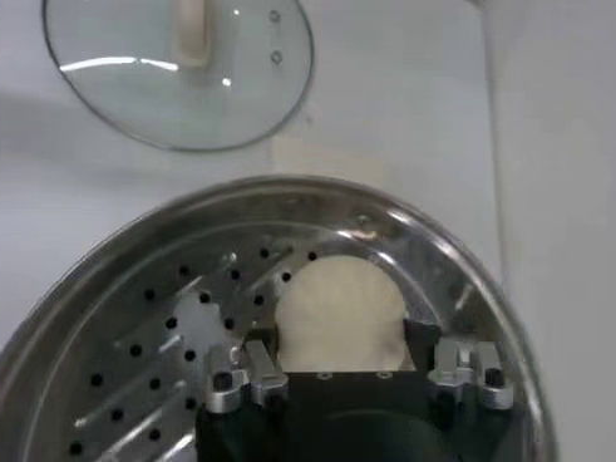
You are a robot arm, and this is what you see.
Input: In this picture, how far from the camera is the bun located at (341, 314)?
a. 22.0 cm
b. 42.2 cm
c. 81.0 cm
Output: a
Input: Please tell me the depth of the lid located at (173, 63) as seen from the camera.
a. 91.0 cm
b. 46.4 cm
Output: b
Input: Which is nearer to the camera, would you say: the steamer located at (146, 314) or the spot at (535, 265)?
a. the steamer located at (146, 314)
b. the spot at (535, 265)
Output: a
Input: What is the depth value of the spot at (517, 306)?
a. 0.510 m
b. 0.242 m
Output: a
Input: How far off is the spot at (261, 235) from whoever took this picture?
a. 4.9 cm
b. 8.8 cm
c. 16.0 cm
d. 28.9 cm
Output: d
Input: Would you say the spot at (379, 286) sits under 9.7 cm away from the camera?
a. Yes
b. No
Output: b
